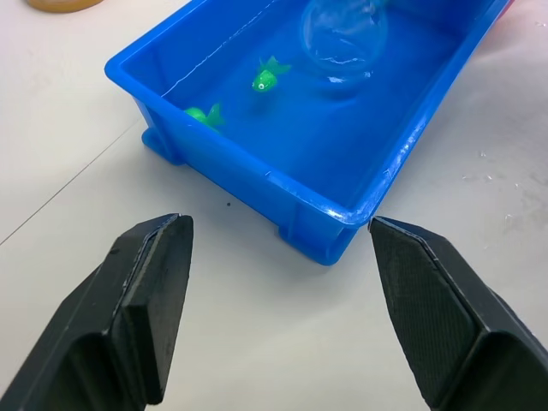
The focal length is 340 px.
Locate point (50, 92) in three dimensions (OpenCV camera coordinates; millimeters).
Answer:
(-203, -106, 305)

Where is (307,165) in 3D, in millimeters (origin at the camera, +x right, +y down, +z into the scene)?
(26, -30, 243)

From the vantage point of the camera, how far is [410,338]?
75mm

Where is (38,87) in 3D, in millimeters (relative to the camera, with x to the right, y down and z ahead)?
(-217, -111, 309)

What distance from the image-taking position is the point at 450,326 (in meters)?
0.06

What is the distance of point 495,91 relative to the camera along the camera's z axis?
294mm

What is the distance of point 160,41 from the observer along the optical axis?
222 millimetres

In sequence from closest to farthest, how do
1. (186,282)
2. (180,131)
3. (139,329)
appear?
1. (139,329)
2. (186,282)
3. (180,131)

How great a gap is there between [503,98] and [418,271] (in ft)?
0.99

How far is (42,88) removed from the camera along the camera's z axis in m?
0.31

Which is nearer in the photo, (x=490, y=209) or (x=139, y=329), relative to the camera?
(x=139, y=329)

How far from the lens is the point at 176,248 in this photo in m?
0.08

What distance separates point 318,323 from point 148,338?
0.508 ft

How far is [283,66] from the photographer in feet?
0.89

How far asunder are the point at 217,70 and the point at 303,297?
186 millimetres

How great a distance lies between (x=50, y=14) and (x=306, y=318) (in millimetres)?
424

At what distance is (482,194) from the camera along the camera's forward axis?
25.0 cm

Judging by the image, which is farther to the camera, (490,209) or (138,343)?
(490,209)

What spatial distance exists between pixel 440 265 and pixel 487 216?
0.711 ft

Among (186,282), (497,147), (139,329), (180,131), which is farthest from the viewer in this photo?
(497,147)

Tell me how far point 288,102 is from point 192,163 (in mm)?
89

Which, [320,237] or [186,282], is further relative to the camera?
[320,237]

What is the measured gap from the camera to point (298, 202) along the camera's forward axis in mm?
171
